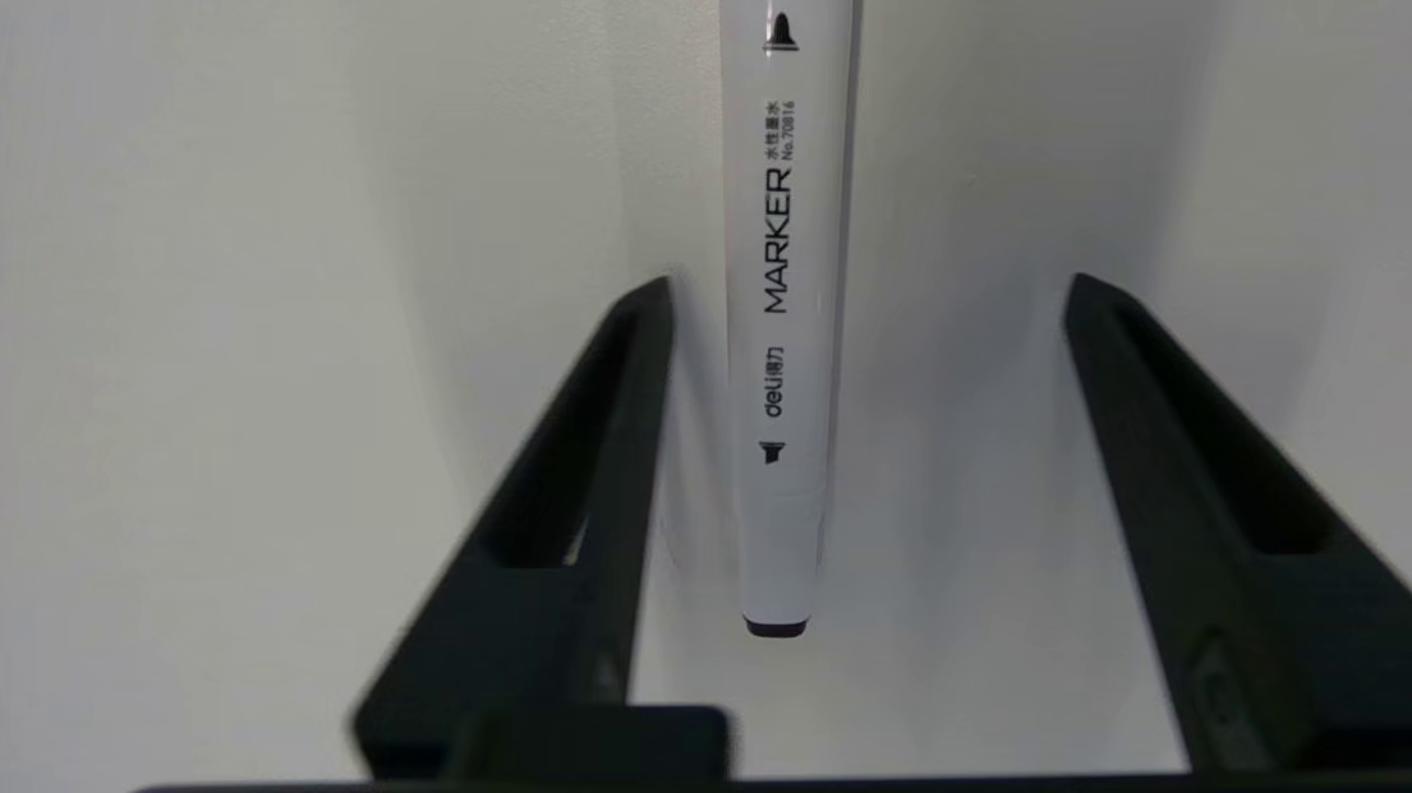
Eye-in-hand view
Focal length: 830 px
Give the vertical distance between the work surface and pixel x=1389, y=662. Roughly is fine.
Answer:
7 cm
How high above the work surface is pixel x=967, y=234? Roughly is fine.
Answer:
0 cm
